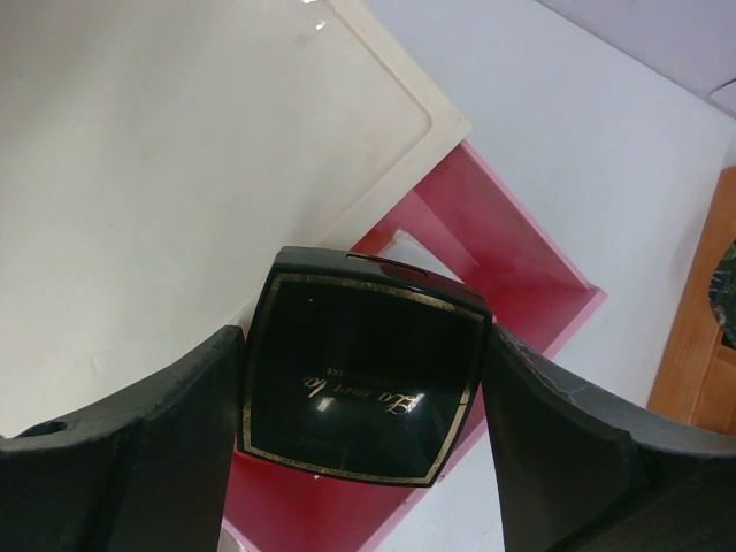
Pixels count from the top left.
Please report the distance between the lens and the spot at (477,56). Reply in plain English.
The range from the camera to the spot at (477,56) is 42.3 centimeters.
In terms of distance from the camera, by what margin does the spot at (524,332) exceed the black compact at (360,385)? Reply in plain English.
The depth offset of the spot at (524,332) relative to the black compact at (360,385) is 6.4 centimeters.
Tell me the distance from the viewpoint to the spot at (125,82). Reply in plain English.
From the lens, the spot at (125,82) is about 15.0 centimeters away.
